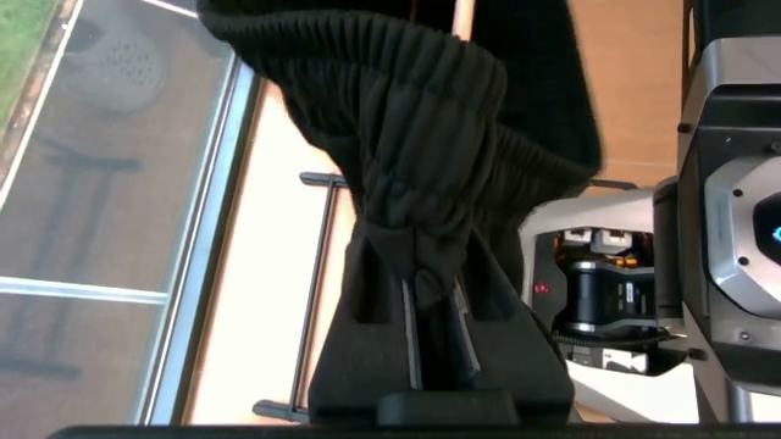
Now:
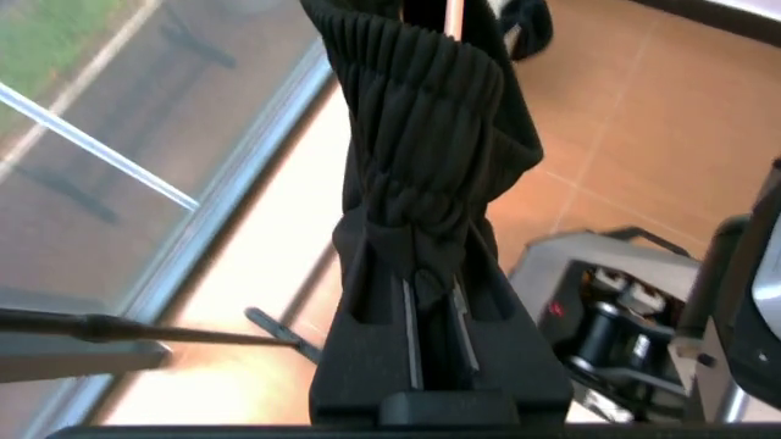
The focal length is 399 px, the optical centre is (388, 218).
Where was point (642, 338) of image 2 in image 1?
[628, 285]
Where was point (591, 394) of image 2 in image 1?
[604, 352]
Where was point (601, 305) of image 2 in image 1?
[579, 265]
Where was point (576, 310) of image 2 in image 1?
[561, 282]
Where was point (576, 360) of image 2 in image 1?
[576, 325]
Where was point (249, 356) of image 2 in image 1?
out of view
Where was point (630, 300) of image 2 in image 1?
[601, 246]
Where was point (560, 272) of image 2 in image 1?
[534, 249]
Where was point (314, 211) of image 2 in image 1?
[278, 274]
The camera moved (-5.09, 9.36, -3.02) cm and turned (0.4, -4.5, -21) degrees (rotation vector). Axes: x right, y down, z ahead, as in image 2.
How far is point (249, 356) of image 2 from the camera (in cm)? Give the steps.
Match in image 1: out of view, so can't triangulate
Depth by eye ≈ 119.7 cm
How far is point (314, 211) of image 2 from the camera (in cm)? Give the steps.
Match in image 1: (278, 274)
Lens distortion: small
Without the rotation = (278, 274) rotated by (-0.4, 4.5, 21) degrees = (297, 239)
Disparity in y = 239 − 211 = 28 px
Pixels from centre = 239 − 218 = 21 px
Depth = (focal length × move down − pixels from centre × move ahead) / disparity = (399 × 9.36 − 21 × (-3.02)) / 28 = (3734.64 − (-63.42)) / 28 = 3798.06 / 28 = 135.6 cm
